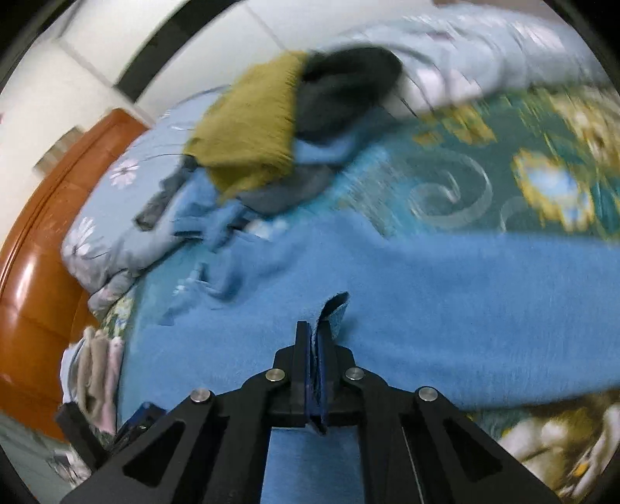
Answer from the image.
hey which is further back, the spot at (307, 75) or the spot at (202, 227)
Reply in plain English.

the spot at (202, 227)

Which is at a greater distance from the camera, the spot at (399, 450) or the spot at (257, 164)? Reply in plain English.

The spot at (257, 164), by depth.

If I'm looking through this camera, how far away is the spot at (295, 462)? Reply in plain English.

That's 4.8 in.

